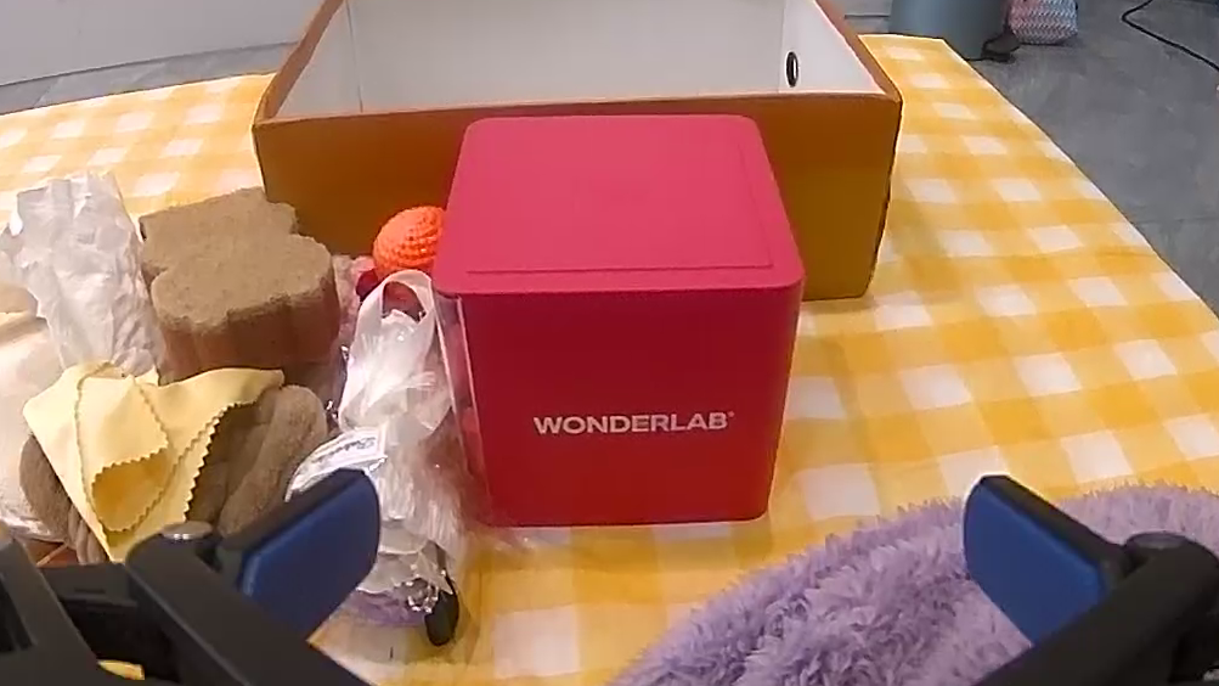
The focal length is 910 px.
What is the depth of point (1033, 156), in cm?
61.5
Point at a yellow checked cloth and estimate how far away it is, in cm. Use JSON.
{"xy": [1023, 336], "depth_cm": 45.2}
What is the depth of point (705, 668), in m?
0.207
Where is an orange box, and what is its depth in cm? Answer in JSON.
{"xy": [408, 56], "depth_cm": 57.3}
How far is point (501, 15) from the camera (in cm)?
56.8
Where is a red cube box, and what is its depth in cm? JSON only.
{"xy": [618, 275], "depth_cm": 28.9}
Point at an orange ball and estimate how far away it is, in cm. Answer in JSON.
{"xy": [408, 242], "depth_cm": 36.4}
